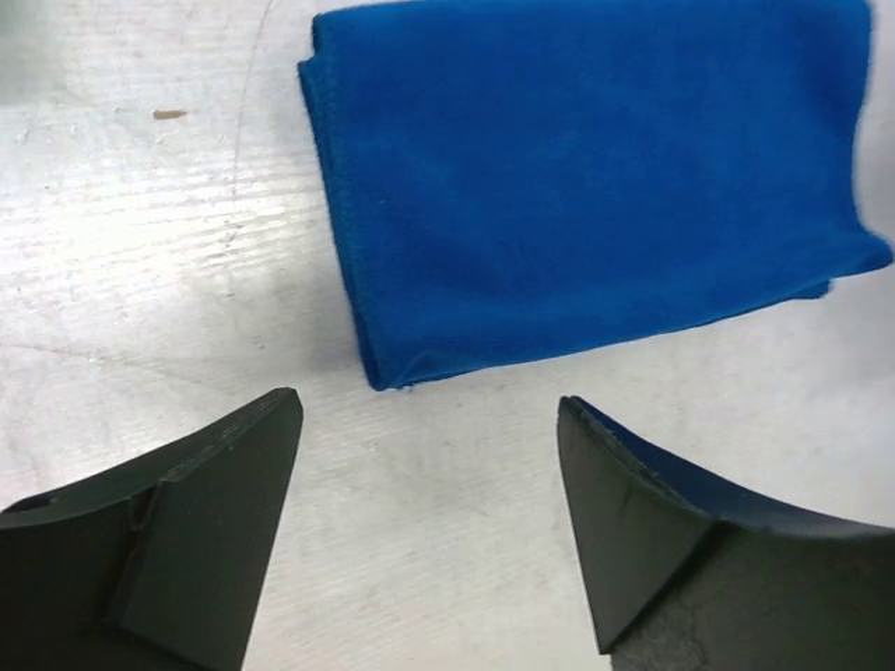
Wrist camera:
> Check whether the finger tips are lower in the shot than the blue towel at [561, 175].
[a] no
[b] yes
[b]
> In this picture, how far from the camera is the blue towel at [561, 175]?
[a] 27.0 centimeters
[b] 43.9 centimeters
[a]
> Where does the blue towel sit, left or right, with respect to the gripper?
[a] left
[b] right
[b]
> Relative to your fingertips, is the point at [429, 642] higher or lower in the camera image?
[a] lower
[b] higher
[a]
